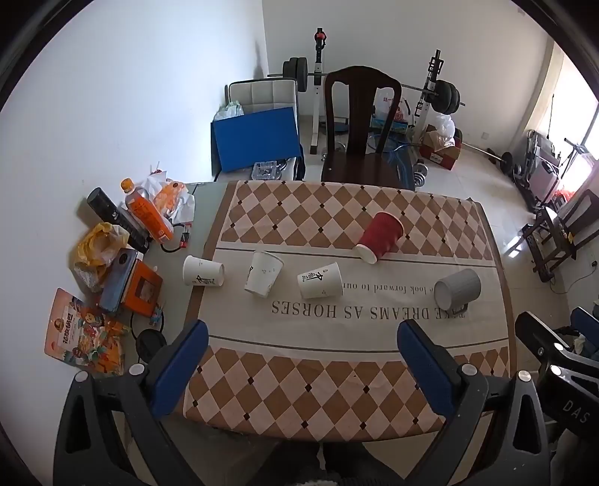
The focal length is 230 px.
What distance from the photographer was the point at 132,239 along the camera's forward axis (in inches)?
20.44

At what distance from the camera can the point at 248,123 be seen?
1046 millimetres

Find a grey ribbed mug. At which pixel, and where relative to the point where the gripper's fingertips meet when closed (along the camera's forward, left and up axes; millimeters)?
(457, 288), offset (298, -352, -45)

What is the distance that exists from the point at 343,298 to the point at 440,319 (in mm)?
255

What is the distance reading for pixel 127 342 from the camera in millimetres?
454

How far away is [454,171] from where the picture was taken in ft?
6.028

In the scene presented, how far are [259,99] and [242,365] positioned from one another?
132.2 cm

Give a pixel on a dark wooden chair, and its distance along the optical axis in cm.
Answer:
(359,127), 115.1 cm

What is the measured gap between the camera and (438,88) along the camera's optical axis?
1334 mm

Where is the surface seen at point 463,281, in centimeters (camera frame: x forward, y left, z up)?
(43.3, -37.5, -6.5)

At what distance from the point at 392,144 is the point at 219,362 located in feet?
6.477

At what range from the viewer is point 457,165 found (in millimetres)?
1895

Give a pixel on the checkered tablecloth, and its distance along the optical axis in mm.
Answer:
(337, 374), 430 mm

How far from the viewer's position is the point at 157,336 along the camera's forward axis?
17.71 inches

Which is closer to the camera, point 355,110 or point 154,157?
point 154,157

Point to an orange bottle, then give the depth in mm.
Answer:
[148, 212], 489 mm

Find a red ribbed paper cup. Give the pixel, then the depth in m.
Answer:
(380,237), 0.514 m

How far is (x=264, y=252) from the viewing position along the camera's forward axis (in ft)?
1.638

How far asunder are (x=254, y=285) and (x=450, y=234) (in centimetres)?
57.8

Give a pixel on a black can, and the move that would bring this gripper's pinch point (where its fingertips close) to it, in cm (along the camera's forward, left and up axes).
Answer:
[116,218], offset (31.4, 47.6, 12.3)

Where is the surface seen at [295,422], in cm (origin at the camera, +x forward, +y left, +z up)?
(37.9, 1.2, -34.7)

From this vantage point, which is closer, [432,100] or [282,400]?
[282,400]

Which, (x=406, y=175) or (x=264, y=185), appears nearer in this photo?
(x=264, y=185)
